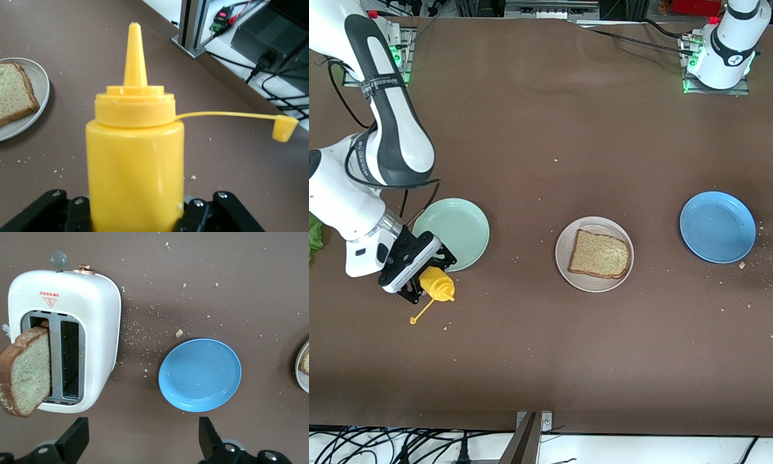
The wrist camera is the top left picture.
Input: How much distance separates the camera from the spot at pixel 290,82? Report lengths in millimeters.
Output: About 399 millimeters.
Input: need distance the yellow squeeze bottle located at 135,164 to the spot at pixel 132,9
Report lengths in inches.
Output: About 20.8 inches.
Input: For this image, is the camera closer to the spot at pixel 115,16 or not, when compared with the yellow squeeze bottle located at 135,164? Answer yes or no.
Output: No.
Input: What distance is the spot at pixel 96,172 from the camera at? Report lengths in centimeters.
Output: About 8.4 centimeters.
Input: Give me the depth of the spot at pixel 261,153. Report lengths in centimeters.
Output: About 33.9 centimeters.
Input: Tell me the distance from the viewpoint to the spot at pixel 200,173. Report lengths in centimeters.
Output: About 32.7 centimeters.
